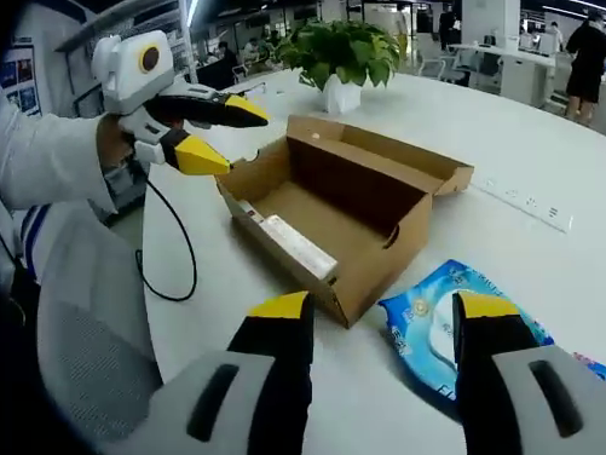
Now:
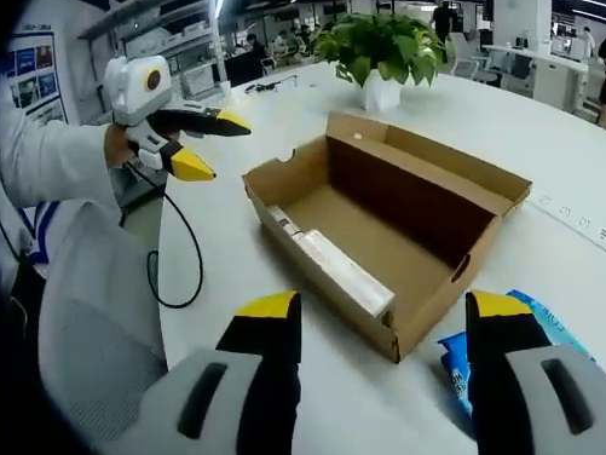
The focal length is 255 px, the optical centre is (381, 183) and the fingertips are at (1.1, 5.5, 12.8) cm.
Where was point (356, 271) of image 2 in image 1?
[309, 246]
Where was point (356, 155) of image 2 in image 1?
[313, 152]
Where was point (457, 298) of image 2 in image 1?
[400, 270]
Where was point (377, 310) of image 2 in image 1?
[323, 275]
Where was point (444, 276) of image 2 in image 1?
[378, 244]
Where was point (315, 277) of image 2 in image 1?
[276, 256]
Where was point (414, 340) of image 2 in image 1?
[357, 303]
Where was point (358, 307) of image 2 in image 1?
[308, 274]
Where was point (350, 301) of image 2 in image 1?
[301, 268]
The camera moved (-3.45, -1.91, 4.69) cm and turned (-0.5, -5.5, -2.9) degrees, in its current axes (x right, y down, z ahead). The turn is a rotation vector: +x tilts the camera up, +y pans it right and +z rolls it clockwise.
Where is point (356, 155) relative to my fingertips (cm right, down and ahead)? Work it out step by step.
In image 1: (313, 152)
Lens distortion: too large to triangulate
Estimated depth: about 36.3 cm
Right of the camera = (x - centre x) * depth / focal length = (356 - 381) * 36.3 / 255 = -3.6 cm
Down from the camera = (y - centre y) * depth / focal length = (155 - 183) * 36.3 / 255 = -4.0 cm
From the fingertips = (right, down, depth) - fingertips = (-3.6, -4.0, 36.3) - (1.1, 5.5, 12.8) = (-4.7, -9.5, 23.5) cm
Between the fingers? no
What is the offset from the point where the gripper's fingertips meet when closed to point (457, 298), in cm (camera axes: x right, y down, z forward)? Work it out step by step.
In image 1: (400, 270)
Lens distortion: too large to triangulate
Estimated depth: about 24.4 cm
Right of the camera: about 8.2 cm
Down from the camera: about 12.3 cm
From the fingertips = (right, down, depth) - fingertips = (8.2, 12.3, 24.4) - (1.1, 5.5, 12.8) = (7.1, 6.8, 11.6) cm
Between the fingers? no
